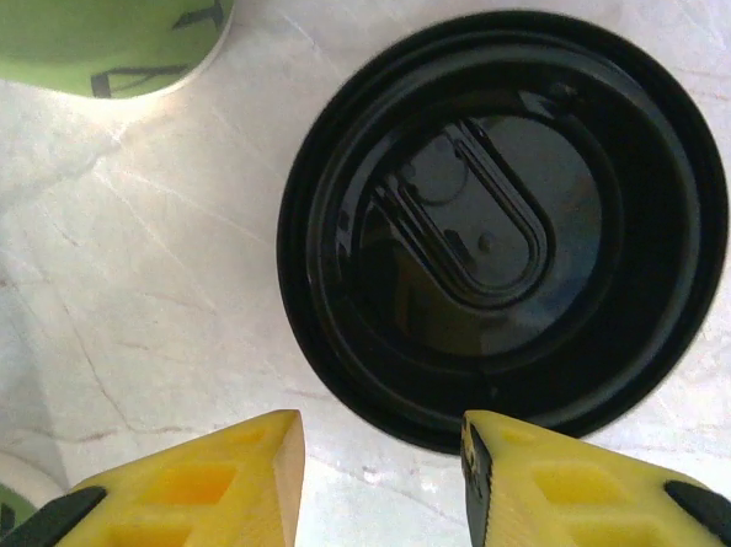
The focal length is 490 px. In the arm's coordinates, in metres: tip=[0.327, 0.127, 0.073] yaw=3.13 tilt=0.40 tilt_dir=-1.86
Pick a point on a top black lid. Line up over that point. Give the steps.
Top black lid: pixel (502, 230)
Where the gripper would land: (378, 417)
Offset right in the image ≈ 0.034 m
Offset up in the image ≈ 0.037 m
Image right, in the arm's axes = (cos(yaw), sin(yaw)) = (cos(3.13), sin(3.13)) = (-1.000, 0.012)
Image up, in the arm's axes = (-sin(yaw), cos(yaw)) = (-0.012, -1.000)
Move = offset right × image right + offset up × image up = 0.034 × (-1.000, 0.012) + 0.037 × (-0.012, -1.000) = (-0.034, -0.037) m
New position = tip + move = (0.327, 0.127) + (-0.034, -0.037) = (0.293, 0.090) m
Distance to move = √((-0.034)² + (-0.037)²) = 0.050 m
Already lined up (within 0.02 m)? 0.050 ≥ 0.02, so no
